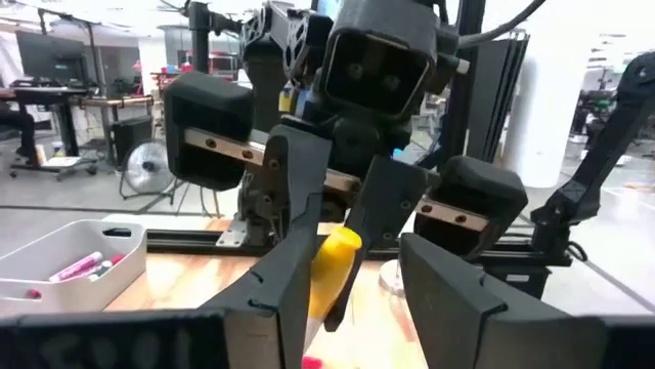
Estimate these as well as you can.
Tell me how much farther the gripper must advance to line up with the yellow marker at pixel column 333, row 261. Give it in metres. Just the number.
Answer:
0.006
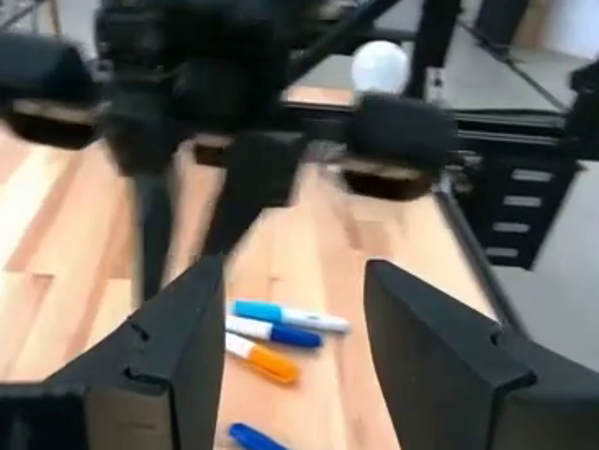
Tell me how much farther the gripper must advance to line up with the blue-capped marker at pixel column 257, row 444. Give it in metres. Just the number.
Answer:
0.144
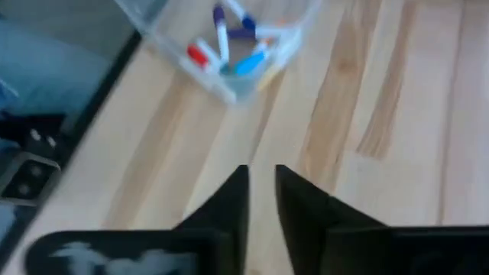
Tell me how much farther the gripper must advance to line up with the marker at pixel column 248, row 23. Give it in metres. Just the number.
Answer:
0.236
